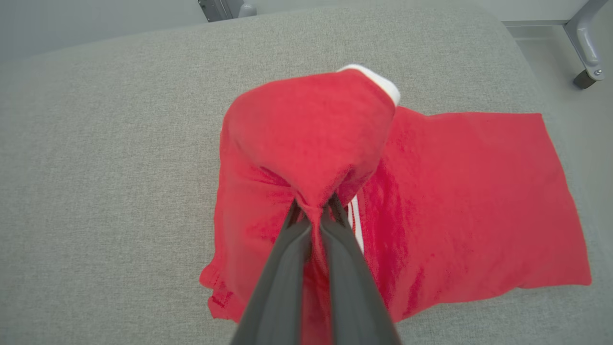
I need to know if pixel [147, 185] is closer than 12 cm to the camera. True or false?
false

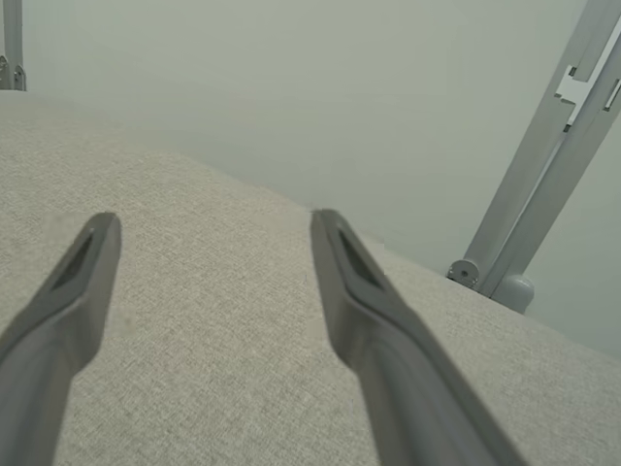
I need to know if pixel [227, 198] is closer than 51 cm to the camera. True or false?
true

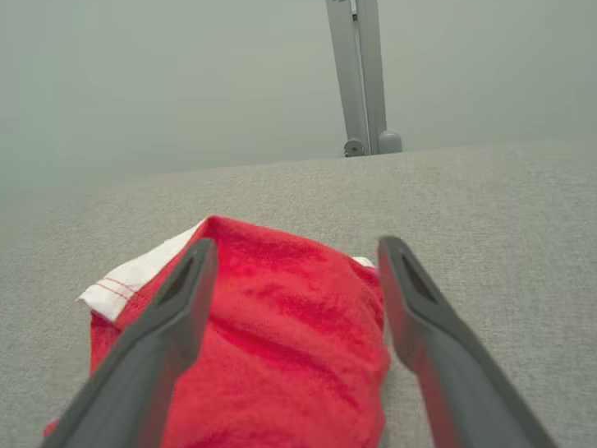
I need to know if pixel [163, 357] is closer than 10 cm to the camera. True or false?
true

